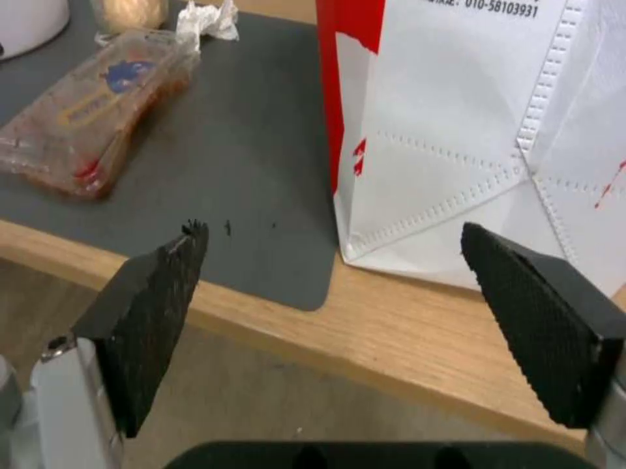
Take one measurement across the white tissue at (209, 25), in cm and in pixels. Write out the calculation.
Physical span ~ 8.2 cm
Opposite edges: (176, 26), (234, 25)
Span in pixels = sqrt((234 - 176)**2 + (26 - 25)**2) = 58 px
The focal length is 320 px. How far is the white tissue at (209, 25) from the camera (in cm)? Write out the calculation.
Distance from the camera = focal length * physical span / span in pixels = 320 * 8.2 / 58 = 45.2 cm
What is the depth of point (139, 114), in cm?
33.5
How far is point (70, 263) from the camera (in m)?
0.268
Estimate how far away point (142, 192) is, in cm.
31.1
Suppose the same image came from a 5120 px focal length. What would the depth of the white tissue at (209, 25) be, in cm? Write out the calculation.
Distance from the camera = focal length * physical span / span in pixels = 5120 * 8.2 / 58 = 723.9 cm
